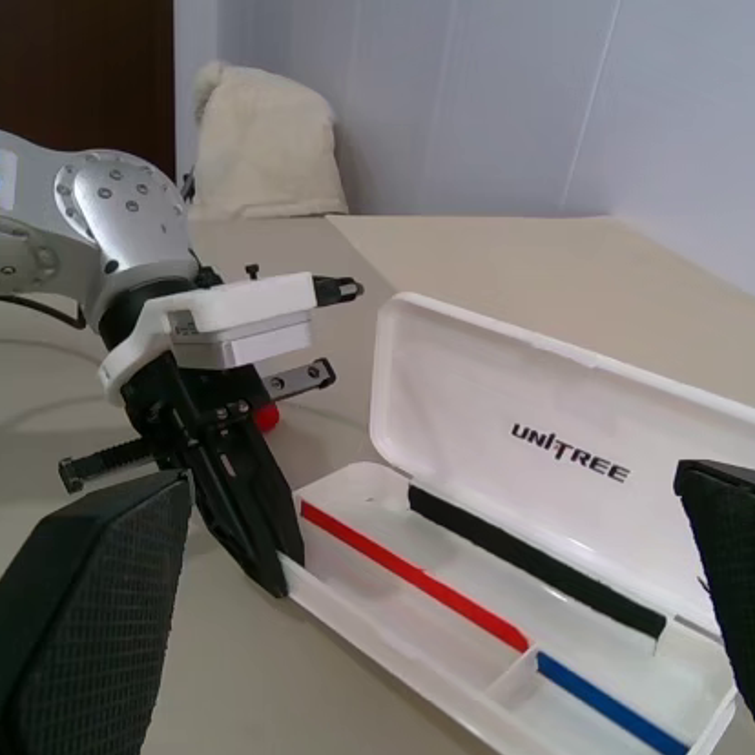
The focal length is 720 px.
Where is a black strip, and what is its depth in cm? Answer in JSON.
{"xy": [593, 593], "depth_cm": 31.4}
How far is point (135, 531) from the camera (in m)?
0.080
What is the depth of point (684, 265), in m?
0.834
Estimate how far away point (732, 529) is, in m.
0.088
